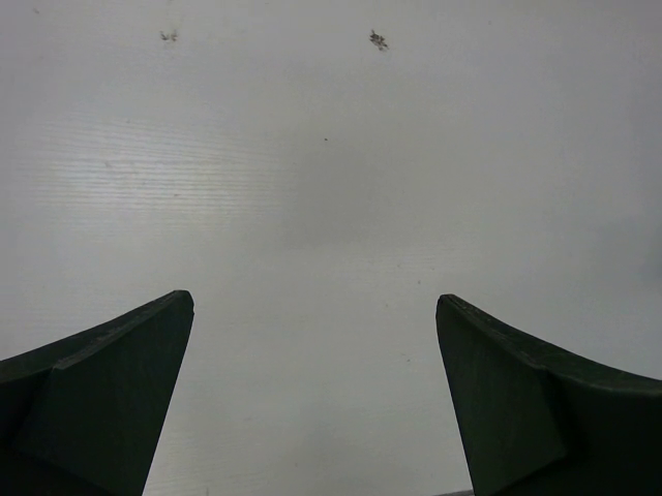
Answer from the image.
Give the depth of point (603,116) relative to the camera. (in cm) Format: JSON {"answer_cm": 47}
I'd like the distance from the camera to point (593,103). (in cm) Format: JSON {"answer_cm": 46}
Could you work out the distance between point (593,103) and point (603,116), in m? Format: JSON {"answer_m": 0.02}
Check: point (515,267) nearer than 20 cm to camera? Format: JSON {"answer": false}
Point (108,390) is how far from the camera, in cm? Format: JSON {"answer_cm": 9}
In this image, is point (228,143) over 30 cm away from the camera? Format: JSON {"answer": true}
